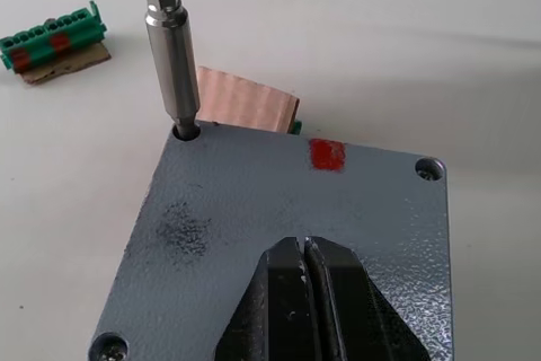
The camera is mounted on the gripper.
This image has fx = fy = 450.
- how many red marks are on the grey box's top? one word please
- one
- Along its longest axis, how long is the object at column 52, row 41? Answer in a sentence.
- The estimated length of the object at column 52, row 41 is 0.049 metres.
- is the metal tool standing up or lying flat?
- standing up
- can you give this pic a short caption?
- A metal screwdriver-like tool sits in a corner hole of a grey box while a black gripper hovers nearby.
